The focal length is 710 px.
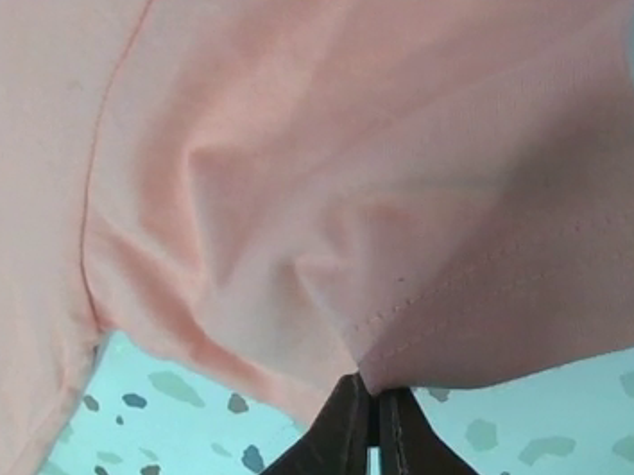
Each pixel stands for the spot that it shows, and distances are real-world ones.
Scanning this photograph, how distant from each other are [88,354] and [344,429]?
0.572 ft

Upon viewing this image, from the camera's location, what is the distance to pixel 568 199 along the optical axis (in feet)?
0.509

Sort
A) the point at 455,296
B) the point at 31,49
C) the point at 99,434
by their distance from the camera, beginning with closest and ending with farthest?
the point at 455,296
the point at 31,49
the point at 99,434

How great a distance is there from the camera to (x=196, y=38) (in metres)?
0.177

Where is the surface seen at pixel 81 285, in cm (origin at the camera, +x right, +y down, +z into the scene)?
(-7.7, 1.6, 23.7)

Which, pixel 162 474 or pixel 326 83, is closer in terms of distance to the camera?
pixel 326 83

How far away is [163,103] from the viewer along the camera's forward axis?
7.48 inches

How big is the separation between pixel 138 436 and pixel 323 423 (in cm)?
18.7

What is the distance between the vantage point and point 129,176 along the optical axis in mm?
205

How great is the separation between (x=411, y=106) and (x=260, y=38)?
0.039 m

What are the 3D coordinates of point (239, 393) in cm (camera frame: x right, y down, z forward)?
(-2.7, 5.4, 24.3)

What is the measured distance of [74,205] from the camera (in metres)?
0.219

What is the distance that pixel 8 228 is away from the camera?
0.233 meters

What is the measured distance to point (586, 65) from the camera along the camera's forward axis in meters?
0.147

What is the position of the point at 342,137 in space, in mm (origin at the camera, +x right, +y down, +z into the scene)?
(7, -24, 172)

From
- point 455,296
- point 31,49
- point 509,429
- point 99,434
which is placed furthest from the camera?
point 99,434

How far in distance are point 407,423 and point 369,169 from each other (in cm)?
7.8

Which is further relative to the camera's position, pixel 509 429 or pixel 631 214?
pixel 509 429

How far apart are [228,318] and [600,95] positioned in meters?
0.117

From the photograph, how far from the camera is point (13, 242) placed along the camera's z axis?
236 mm

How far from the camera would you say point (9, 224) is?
232mm

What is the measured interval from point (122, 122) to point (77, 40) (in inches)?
0.89

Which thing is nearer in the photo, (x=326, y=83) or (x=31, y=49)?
(x=326, y=83)
